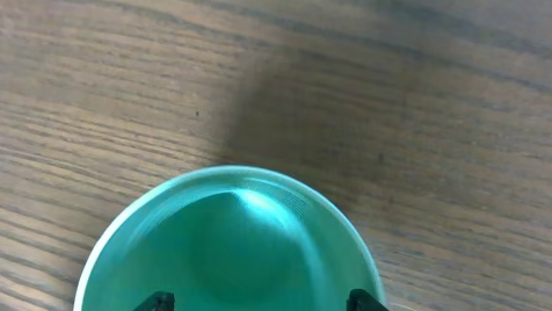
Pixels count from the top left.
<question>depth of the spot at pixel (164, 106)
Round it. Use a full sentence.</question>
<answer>The spot at pixel (164, 106) appears at a camera distance of 19 centimeters.</answer>
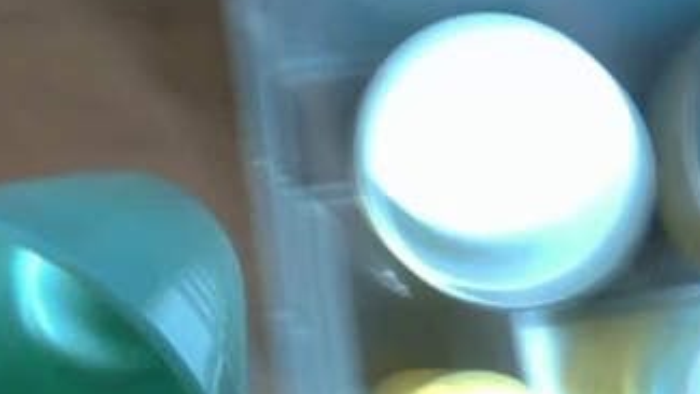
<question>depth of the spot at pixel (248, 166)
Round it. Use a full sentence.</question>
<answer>The spot at pixel (248, 166) appears at a camera distance of 37 centimeters.</answer>
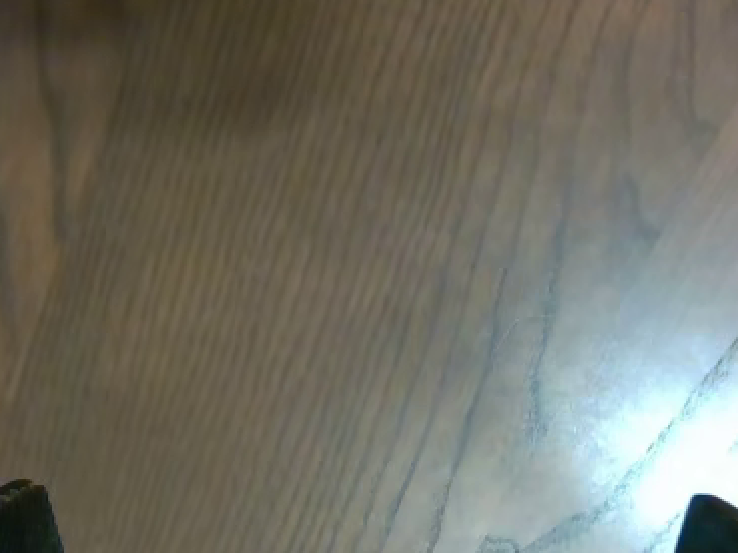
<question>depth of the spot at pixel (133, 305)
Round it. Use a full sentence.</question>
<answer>The spot at pixel (133, 305) appears at a camera distance of 23 centimeters.</answer>
